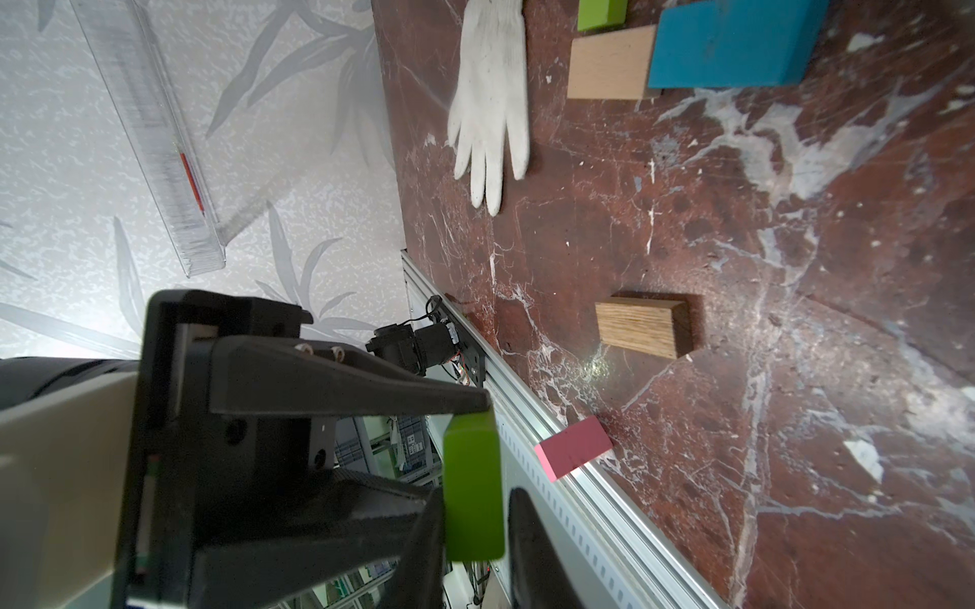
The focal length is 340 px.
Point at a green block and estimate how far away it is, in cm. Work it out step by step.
Pixel: (472, 445)
Edges: (442, 487), (501, 484)
Apparent span = sqrt((501 - 442)^2 + (487 - 484)^2) = 59 px
Real span: about 1.4 cm
Distance from the camera = focal length * real span / apparent span = 340 * 1.4 / 59 = 8.1 cm
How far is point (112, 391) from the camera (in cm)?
10.7
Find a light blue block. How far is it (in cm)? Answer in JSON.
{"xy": [726, 43], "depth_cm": 14.0}
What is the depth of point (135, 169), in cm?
55.9
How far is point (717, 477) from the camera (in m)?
0.209
